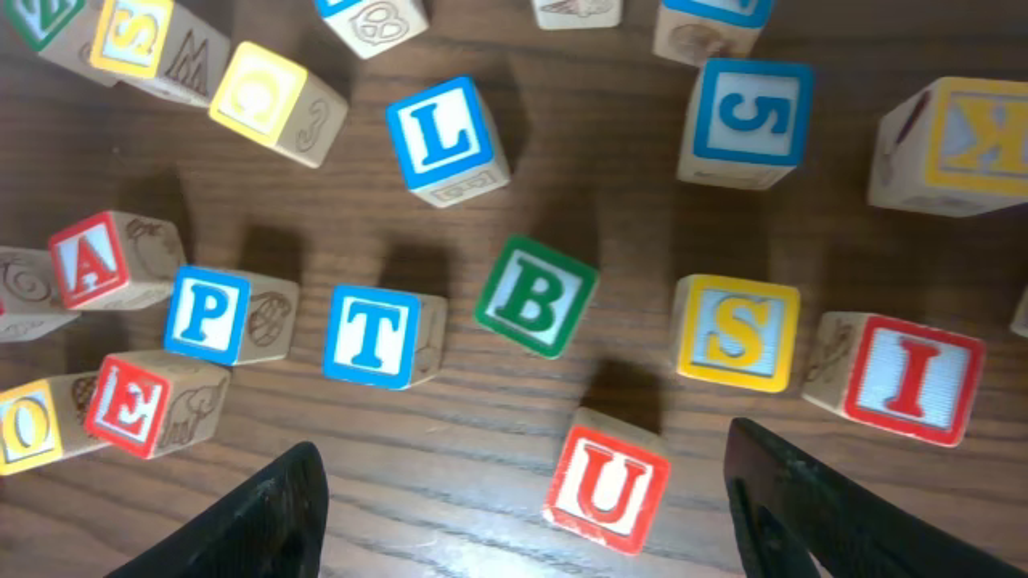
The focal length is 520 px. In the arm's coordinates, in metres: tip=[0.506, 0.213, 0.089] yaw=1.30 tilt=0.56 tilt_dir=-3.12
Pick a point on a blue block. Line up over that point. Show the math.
Blue block: pixel (376, 313)
Where the gripper would land: (555, 412)
Gap right in the image: about -0.054 m
Gap up in the image: about 0.034 m
Image right, in the arm's axes = (cos(yaw), sin(yaw)) = (cos(1.30), sin(1.30)) = (0.267, 0.964)
Image up, in the arm's axes = (-sin(yaw), cos(yaw)) = (-0.964, 0.267)
Move = gap right * image right + gap up * image up = -0.054 * (0.267, 0.964) + 0.034 * (-0.964, 0.267) = (-0.047, -0.043) m
Goal = tip + move = (0.506, 0.213) + (-0.047, -0.043) = (0.459, 0.170) m
Distance to move = sqrt((-0.047)^2 + (-0.043)^2) = 0.064 m
Lined up before moving (within 0.02 m)? 0.064 >= 0.02, so no
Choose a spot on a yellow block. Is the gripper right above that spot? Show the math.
Yellow block: pixel (265, 79)
Where the gripper would land: (555, 412)
Gap right in the image: about -0.096 m
Gap up in the image: about 0.113 m
Image right, in the arm's axes = (cos(yaw), sin(yaw)) = (cos(1.30), sin(1.30)) = (0.267, 0.964)
Image up, in the arm's axes = (-sin(yaw), cos(yaw)) = (-0.964, 0.267)
Move = gap right * image right + gap up * image up = -0.096 * (0.267, 0.964) + 0.113 * (-0.964, 0.267) = (-0.135, -0.062) m
Goal = tip + move = (0.506, 0.213) + (-0.135, -0.062) = (0.371, 0.151) m
Distance to move = sqrt((-0.135)^2 + (-0.062)^2) = 0.149 m
Lined up (within 0.02 m)? 0.149 >= 0.02, so no
